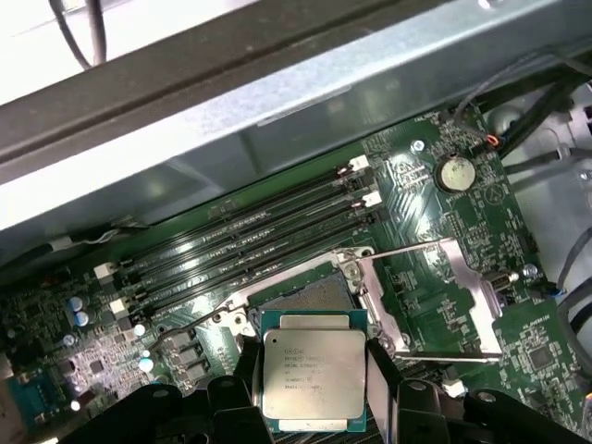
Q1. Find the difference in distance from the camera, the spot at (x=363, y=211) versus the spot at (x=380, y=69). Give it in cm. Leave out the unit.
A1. 14.6

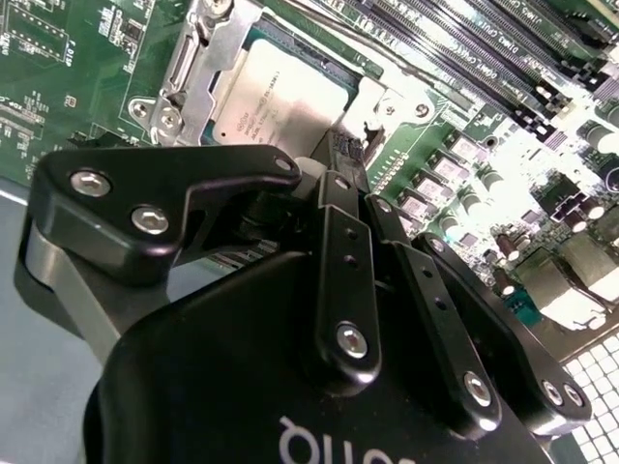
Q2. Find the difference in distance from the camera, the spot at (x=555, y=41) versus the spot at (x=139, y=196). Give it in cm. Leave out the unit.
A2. 5.2

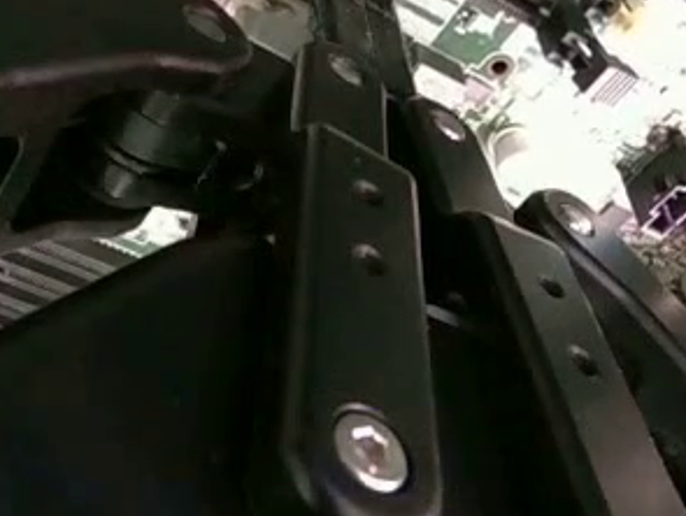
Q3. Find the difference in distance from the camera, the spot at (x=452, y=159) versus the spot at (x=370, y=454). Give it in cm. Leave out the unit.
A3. 5.5

